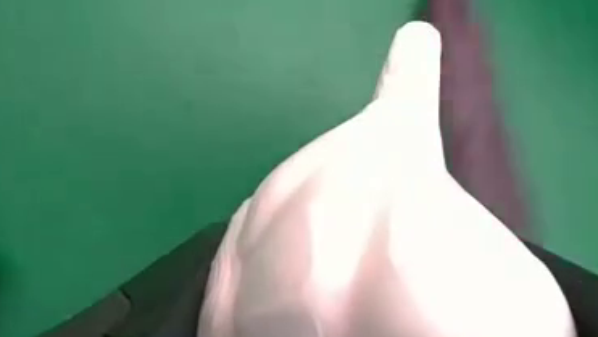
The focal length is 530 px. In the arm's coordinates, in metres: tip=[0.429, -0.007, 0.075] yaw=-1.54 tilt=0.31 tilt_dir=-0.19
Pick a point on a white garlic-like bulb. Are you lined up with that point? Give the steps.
White garlic-like bulb: at (384, 302)
Where the gripper would land: (377, 250)
Offset right in the picture ≈ -0.005 m
Offset up in the picture ≈ 0.001 m
Picture right, in the arm's axes = (cos(yaw), sin(yaw)) = (cos(-1.54), sin(-1.54)) = (0.031, -1.000)
Picture up, in the arm's axes = (-sin(yaw), cos(yaw)) = (1.000, 0.031)
Move = offset right * picture right + offset up * picture up = -0.005 * (0.031, -1.000) + 0.001 * (1.000, 0.031) = (0.001, 0.005) m
New position = tip + move = (0.429, -0.007) + (0.001, 0.005) = (0.430, -0.002) m
Length of the move = sqrt(0.001^2 + 0.005^2) = 0.005 m
Lined up (within 0.02 m)? 0.005 < 0.02, so yes
